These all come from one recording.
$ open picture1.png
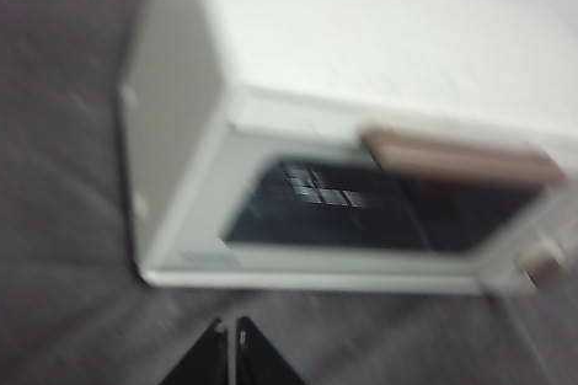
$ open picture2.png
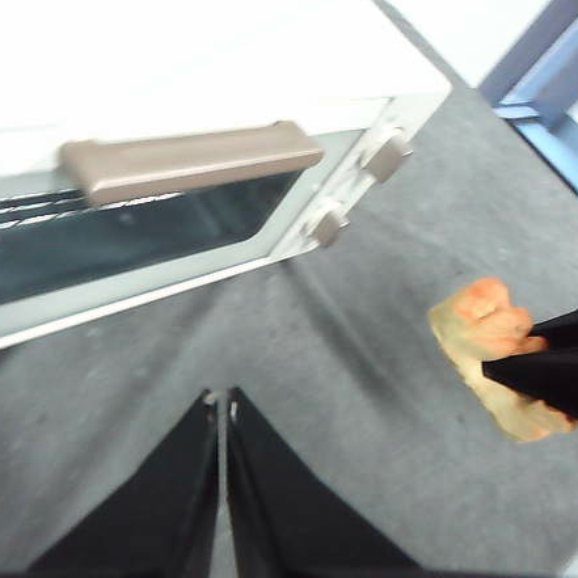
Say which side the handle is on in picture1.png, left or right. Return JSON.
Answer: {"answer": "right"}
